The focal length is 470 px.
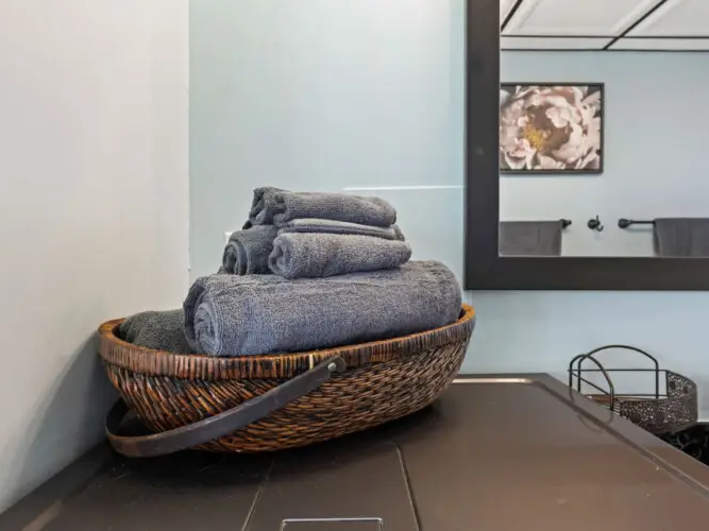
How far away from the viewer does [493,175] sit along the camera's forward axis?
90 cm

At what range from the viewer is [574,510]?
42cm

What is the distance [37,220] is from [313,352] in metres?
0.32

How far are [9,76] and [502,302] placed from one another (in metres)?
0.83

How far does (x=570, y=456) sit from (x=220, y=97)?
0.85m

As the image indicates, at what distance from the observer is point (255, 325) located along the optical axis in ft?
1.52

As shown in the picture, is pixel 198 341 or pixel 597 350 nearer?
pixel 198 341

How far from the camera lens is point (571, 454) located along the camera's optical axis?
54 centimetres

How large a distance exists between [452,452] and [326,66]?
2.42 feet

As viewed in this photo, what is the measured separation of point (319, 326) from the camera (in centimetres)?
49

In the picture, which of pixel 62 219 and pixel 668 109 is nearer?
pixel 62 219

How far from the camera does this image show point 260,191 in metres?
0.63

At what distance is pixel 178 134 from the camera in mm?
876

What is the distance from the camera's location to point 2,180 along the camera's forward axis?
448 millimetres

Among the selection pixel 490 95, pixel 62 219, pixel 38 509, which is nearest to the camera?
pixel 38 509

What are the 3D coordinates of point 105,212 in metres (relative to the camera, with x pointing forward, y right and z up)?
(0.62, -0.33, 0.07)

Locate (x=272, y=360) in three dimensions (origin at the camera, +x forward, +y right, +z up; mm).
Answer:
(457, -80, -93)

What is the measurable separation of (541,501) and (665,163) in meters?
0.77

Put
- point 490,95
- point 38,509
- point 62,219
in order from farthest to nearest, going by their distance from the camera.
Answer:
point 490,95 → point 62,219 → point 38,509

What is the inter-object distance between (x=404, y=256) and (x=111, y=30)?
0.51 m

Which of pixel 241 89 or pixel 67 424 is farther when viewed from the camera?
pixel 241 89

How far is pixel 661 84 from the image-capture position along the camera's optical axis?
924 mm

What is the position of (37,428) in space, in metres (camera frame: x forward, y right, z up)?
(0.50, -0.33, -0.17)
